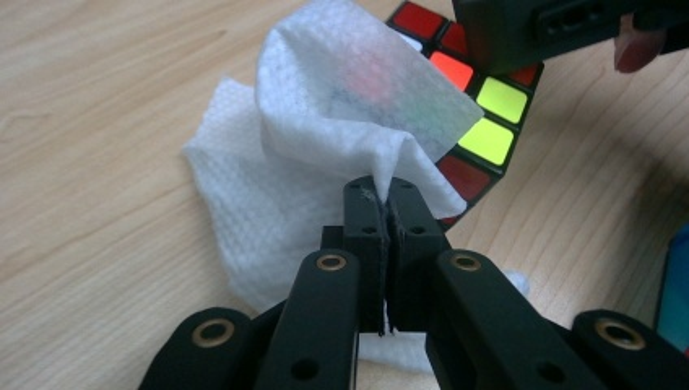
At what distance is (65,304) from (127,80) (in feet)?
0.341

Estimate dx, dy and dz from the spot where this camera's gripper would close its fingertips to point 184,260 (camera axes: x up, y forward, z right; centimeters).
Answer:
(-1.7, 1.8, -7.0)

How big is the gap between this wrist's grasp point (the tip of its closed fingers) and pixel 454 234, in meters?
0.052

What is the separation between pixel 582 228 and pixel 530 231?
0.086 ft

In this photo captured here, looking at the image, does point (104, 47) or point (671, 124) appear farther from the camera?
point (671, 124)

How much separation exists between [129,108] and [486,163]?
0.506 feet

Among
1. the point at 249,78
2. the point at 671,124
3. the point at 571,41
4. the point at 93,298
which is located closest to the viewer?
the point at 571,41

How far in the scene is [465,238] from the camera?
0.149 m

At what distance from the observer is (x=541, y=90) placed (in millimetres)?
198

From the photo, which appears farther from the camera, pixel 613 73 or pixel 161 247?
pixel 613 73

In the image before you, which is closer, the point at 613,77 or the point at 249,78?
the point at 249,78

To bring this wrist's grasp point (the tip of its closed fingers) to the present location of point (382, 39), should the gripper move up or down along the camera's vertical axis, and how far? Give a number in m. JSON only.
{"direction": "up", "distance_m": 0.052}

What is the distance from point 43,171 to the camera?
0.463 ft

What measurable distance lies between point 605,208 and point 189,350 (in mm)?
185

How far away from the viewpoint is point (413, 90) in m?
0.111

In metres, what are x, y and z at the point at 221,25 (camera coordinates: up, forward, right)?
(0.093, 0.192, -0.067)

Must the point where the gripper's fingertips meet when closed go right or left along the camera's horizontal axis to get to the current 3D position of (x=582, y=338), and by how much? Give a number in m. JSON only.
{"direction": "right", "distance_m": 0.027}

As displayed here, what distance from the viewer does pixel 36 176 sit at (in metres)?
0.140

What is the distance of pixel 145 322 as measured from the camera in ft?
0.395

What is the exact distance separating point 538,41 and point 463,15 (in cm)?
2.4

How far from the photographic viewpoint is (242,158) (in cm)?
14.4

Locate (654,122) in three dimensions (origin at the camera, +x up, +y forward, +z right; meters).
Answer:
(0.041, 0.197, 0.174)

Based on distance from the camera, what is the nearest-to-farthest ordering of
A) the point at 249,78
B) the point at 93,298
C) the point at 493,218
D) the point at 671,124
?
the point at 93,298 < the point at 493,218 < the point at 249,78 < the point at 671,124

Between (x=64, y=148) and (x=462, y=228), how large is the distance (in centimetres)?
17.2

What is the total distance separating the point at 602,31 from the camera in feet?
0.321

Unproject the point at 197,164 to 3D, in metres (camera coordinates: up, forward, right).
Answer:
(0.013, 0.146, -0.061)

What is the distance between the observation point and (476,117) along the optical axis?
0.106m
